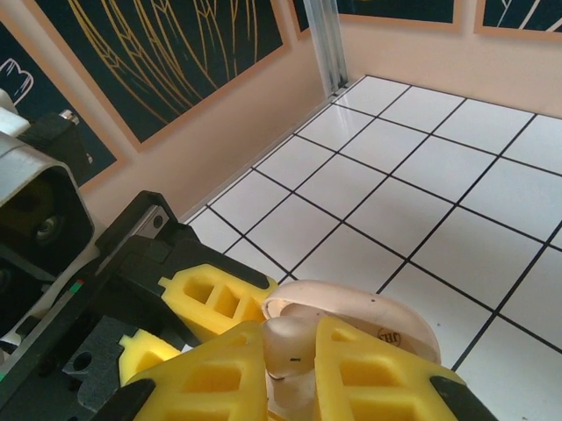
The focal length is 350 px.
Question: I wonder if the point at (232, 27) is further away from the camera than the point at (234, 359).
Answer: Yes

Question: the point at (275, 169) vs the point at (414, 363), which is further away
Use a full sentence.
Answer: Seen from the camera, of the point at (275, 169) and the point at (414, 363) the further one is the point at (275, 169).

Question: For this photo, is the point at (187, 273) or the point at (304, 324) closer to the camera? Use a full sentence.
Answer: Between the point at (304, 324) and the point at (187, 273), the nearer to the camera turns out to be the point at (304, 324).

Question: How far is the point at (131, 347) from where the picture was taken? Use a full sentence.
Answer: The point at (131, 347) has a depth from the camera of 11.1 cm.

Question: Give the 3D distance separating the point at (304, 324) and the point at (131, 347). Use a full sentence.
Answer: Taking depth into account, the point at (304, 324) and the point at (131, 347) are 6.1 cm apart.

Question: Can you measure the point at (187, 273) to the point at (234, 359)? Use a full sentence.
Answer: From the point at (187, 273) to the point at (234, 359) it is 6.4 cm.

